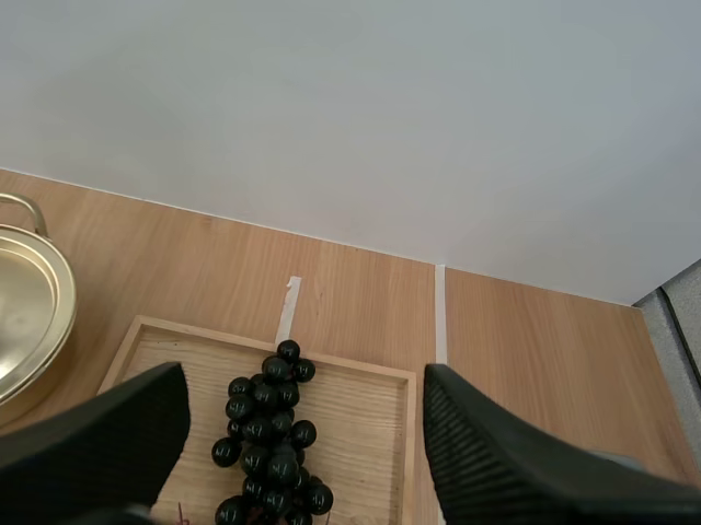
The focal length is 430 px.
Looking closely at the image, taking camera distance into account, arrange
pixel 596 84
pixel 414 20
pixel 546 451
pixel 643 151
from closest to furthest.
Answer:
pixel 546 451 < pixel 414 20 < pixel 596 84 < pixel 643 151

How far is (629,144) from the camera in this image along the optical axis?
0.356 metres

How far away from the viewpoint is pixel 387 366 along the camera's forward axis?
1.387 ft

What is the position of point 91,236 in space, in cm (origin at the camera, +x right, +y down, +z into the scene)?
(-27.2, -3.1, 43.8)

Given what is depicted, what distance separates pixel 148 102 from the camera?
373mm

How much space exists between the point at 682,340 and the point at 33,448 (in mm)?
592

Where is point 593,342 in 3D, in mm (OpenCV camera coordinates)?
(280, 89, 492)

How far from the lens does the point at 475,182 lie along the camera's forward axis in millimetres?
407

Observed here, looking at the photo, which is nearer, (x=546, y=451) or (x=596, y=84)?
(x=546, y=451)

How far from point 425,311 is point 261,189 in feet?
0.725

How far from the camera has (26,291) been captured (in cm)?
32.2

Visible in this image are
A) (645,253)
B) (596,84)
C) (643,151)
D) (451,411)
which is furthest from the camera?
(645,253)

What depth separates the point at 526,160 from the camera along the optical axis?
0.380 m

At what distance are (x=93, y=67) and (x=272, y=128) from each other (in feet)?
0.502

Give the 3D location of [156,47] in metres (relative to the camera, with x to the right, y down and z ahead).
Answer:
(-0.155, -0.173, 0.330)

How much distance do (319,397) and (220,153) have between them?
0.822 ft

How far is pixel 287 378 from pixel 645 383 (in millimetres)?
406

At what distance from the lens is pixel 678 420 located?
45.6 centimetres

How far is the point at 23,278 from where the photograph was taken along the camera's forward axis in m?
0.328

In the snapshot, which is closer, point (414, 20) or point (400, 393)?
point (414, 20)

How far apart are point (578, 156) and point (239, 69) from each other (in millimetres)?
298

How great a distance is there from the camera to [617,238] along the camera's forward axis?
44.6cm

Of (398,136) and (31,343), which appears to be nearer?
(31,343)
